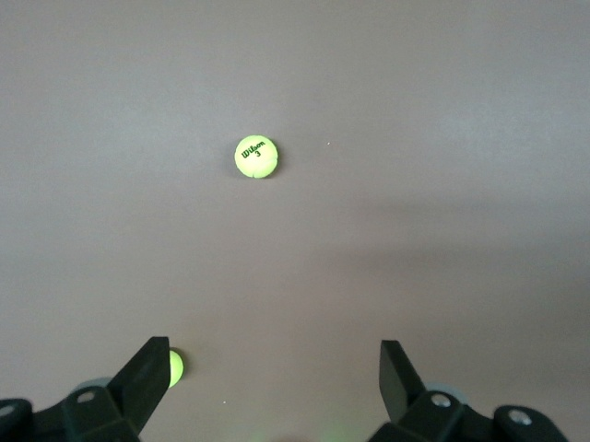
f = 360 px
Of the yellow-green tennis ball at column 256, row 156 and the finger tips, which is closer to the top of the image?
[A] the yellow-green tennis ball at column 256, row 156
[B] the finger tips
[A]
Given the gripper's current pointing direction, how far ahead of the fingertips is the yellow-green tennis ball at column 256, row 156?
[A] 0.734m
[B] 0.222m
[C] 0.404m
[C]
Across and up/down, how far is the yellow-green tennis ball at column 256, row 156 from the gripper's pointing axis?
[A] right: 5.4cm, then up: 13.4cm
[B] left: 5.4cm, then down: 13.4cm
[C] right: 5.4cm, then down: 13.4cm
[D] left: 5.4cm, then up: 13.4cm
[D]
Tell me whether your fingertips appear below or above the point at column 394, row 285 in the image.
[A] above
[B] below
[B]
